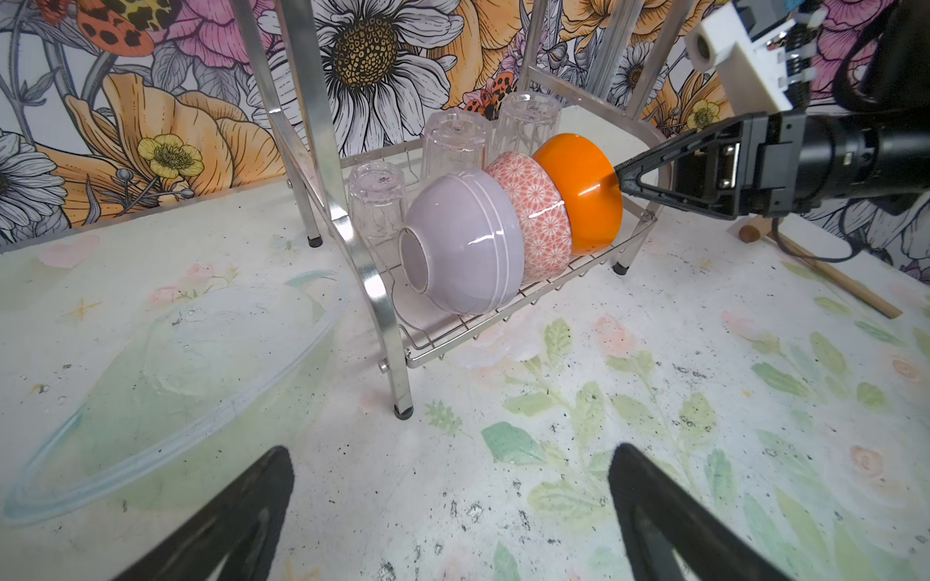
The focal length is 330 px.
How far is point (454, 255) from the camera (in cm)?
22.8
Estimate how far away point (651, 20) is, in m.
0.665
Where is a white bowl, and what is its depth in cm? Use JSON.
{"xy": [460, 243], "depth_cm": 22.6}
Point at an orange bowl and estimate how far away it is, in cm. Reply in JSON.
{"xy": [576, 164], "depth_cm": 28.3}
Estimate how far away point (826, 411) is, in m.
0.314
